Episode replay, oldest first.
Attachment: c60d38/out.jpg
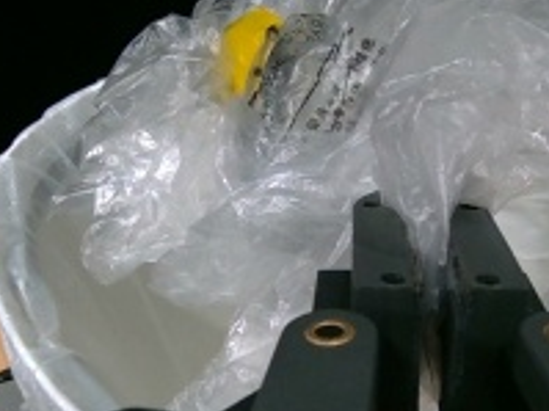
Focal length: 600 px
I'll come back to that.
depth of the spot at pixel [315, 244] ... 120 mm
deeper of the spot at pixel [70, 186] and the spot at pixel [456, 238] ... the spot at pixel [70, 186]
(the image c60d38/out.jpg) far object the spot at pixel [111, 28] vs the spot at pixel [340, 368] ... the spot at pixel [111, 28]
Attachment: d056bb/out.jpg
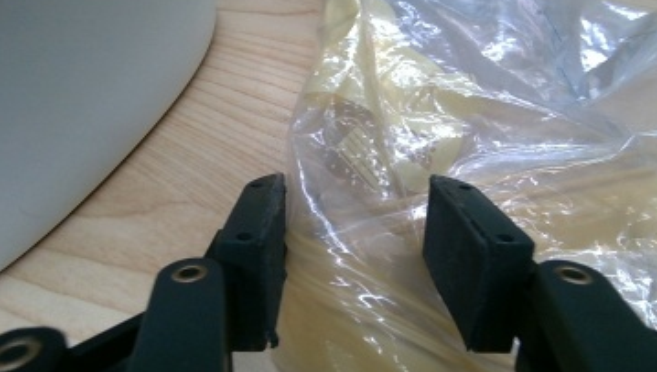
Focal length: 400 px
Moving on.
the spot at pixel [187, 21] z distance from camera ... 136 mm
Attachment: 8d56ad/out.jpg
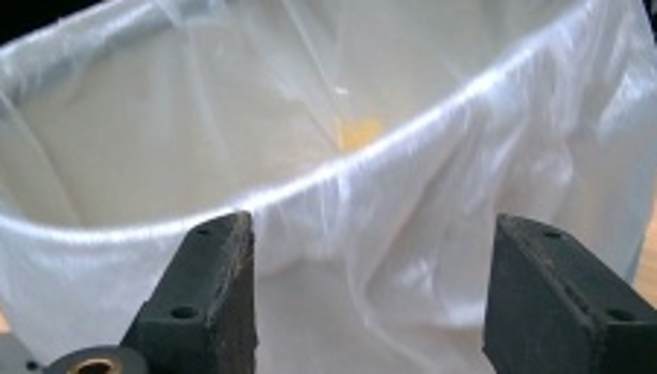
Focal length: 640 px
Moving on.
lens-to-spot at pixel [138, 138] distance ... 286 mm
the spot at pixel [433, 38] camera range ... 272 mm
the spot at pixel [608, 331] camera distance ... 70 mm
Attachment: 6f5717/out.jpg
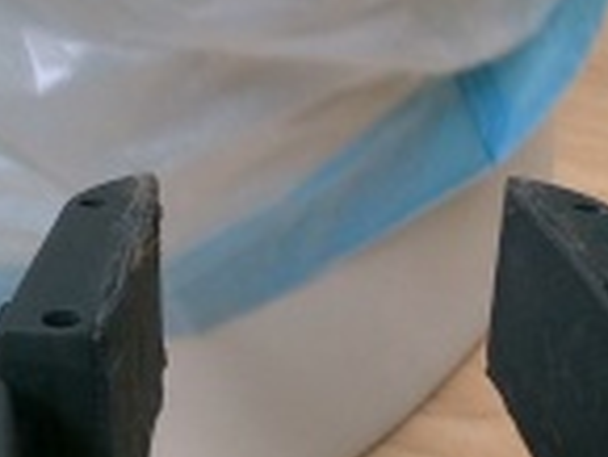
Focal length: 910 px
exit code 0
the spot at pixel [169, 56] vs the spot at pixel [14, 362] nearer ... the spot at pixel [14, 362]
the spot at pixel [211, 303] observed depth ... 188 mm
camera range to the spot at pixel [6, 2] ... 134 mm
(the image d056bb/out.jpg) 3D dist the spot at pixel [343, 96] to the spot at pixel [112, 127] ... 71 mm
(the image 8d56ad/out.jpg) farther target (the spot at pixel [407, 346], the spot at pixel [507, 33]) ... the spot at pixel [507, 33]
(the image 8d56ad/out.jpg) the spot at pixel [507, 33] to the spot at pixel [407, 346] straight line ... 143 mm
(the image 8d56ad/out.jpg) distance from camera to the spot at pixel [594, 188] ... 178 mm
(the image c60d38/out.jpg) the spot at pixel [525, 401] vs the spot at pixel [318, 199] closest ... the spot at pixel [525, 401]
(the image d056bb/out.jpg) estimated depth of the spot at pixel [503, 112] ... 111 mm
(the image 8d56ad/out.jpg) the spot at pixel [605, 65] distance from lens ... 170 mm
